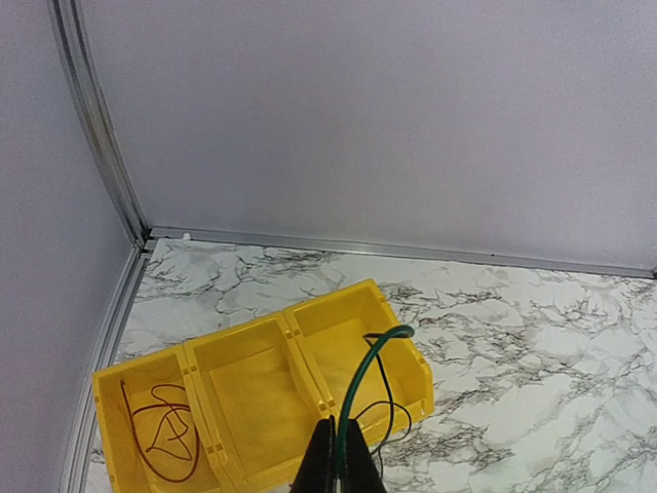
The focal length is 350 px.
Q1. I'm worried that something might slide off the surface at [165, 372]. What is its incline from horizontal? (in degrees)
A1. 88 deg

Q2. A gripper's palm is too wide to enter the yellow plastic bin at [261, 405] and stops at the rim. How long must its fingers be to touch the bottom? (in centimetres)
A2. 7.7 centimetres

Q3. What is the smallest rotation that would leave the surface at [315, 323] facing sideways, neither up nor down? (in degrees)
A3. 1 deg

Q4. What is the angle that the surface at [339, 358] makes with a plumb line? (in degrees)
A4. 89 deg

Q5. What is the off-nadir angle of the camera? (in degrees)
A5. 40 deg

